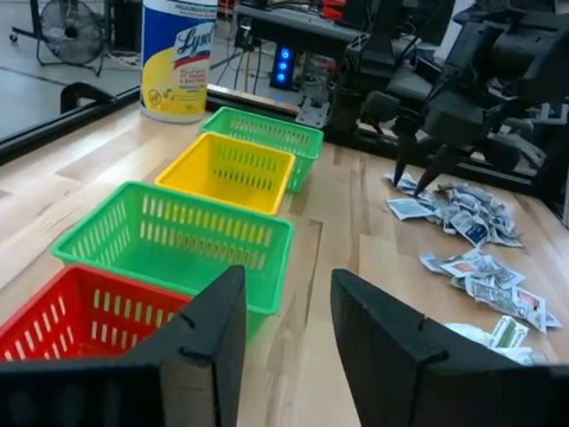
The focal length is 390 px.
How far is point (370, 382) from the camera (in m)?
0.079
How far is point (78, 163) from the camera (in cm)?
45.7
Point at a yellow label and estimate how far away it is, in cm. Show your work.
Position in the image: (176, 59)
Edges: (143, 58), (208, 61)
Size in the image = √((208 - 143)² + (61 - 58)²) = 65 px
Physical size ≈ 9.9 cm
Depth = focal length × physical size / size in the image = 390 × 9.9 / 65 = 59.4 cm
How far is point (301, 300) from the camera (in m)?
0.334
